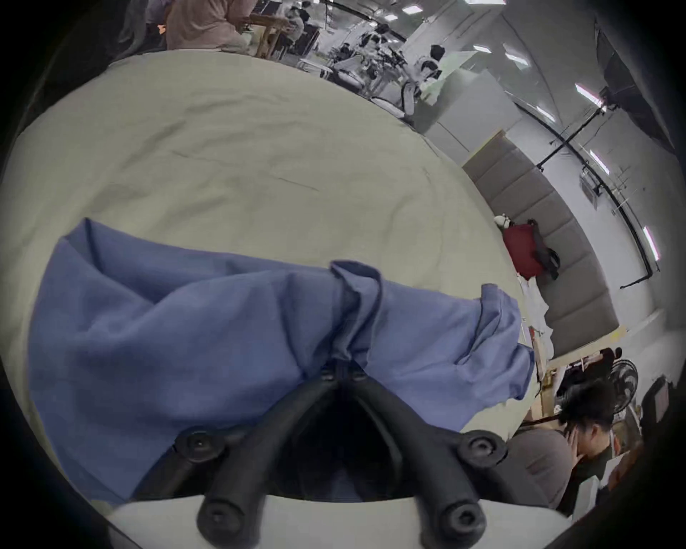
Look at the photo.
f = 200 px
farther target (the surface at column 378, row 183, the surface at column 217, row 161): the surface at column 378, row 183
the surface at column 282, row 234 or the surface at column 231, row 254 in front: the surface at column 231, row 254
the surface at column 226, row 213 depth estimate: 12.0 cm
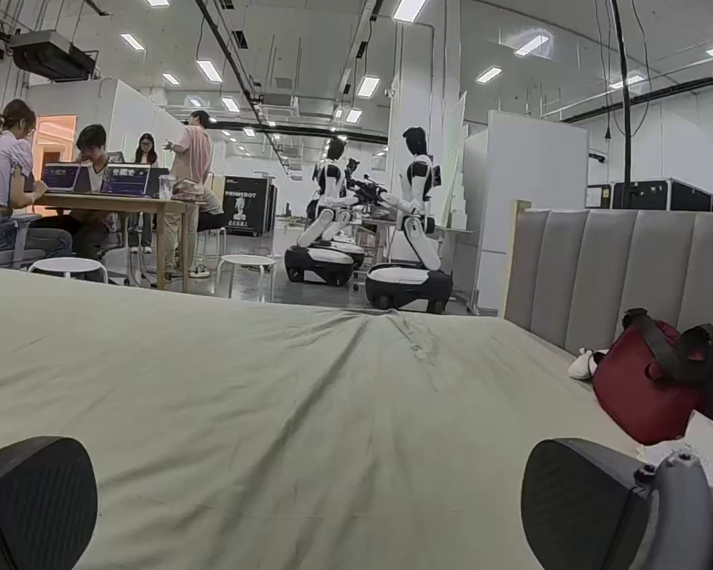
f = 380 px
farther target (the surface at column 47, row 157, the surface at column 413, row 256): the surface at column 47, row 157
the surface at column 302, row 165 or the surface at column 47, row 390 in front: the surface at column 47, row 390
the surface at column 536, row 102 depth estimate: 712.5 cm
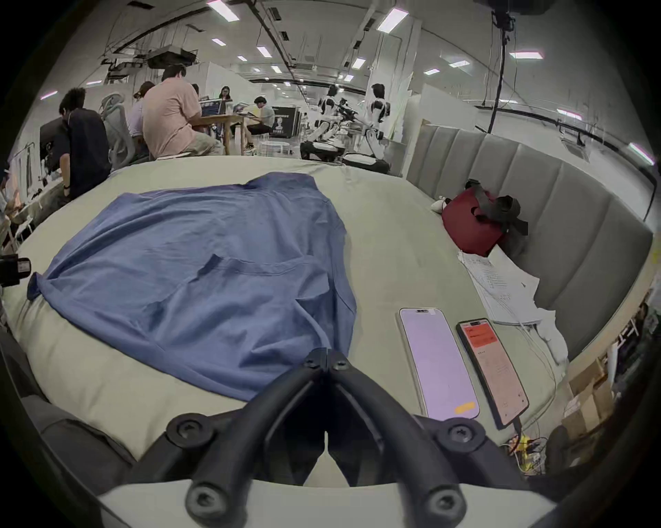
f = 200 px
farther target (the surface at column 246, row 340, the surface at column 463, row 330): the surface at column 463, row 330
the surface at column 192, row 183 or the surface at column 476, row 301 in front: the surface at column 476, row 301
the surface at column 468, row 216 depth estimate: 42.4 cm
